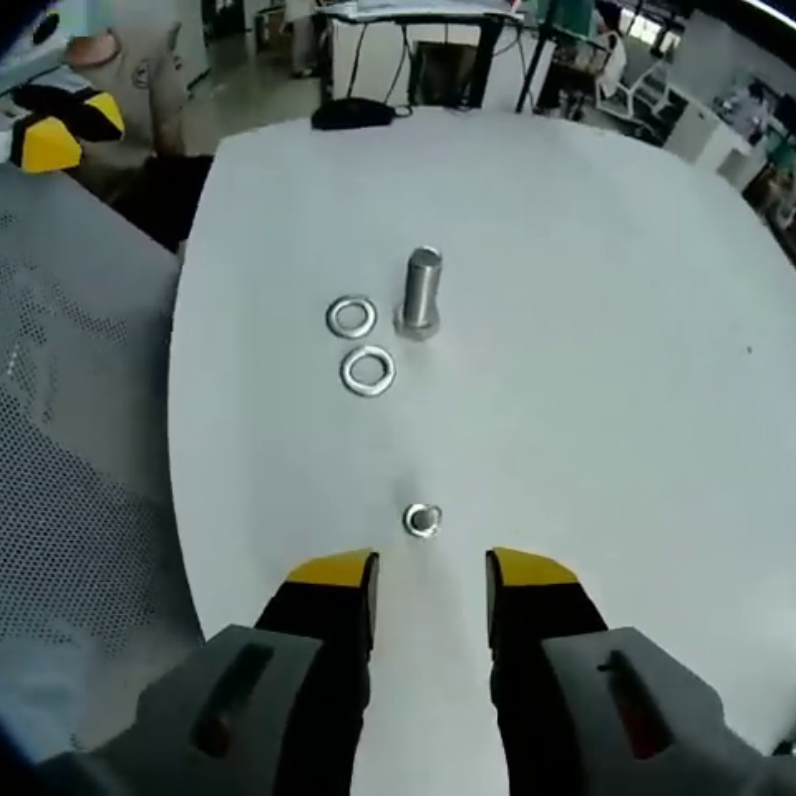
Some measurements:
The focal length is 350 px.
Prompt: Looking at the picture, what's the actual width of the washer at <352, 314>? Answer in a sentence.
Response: For the washer at <352, 314>, the width is 3.9 centimeters.

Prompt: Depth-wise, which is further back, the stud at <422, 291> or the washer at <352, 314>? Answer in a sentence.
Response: Looking at the stud at <422, 291> and the washer at <352, 314>, the one further back is the washer.

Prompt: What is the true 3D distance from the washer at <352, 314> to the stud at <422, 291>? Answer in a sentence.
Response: Measured point to point, the washer at <352, 314> and the stud at <422, 291> are 7.0 centimeters apart.

